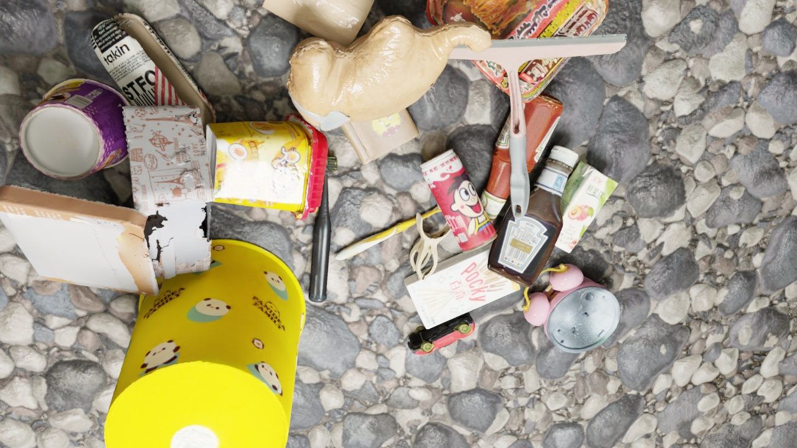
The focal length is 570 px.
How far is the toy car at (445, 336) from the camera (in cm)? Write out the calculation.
Opposite edges: (407, 345), (474, 323)
Real size ≈ 10.8 cm
Apparent size = sqrt((474 - 407)^2 + (345 - 323)^2) = 71 px
Distance from the camera = focal length * real size / apparent size = 570 * 10.8 / 71 = 86.7 cm
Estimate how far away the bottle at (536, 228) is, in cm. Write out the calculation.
Opposite edges: (562, 146), (506, 277)
Real size ≈ 19.8 cm
Apparent size = sqrt((562 - 506)^2 + (277 - 146)^2) = 142 px
Distance from the camera = focal length * real size / apparent size = 570 * 19.8 / 142 = 79.5 cm
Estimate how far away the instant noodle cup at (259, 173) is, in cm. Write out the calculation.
Opposite edges: (210, 166), (327, 166)
Real size ≈ 13.9 cm
Apparent size = 327 - 210 = 117 px
Distance from the camera = focal length * real size / apparent size = 570 * 13.9 / 117 = 67.7 cm
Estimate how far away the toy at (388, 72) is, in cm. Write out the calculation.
Opposite edges: (288, 93), (491, 38)
Real size ≈ 23.5 cm
Apparent size = sqrt((491 - 288)^2 + (93 - 38)^2) = 210 px
Distance from the camera = focal length * real size / apparent size = 570 * 23.5 / 210 = 63.8 cm
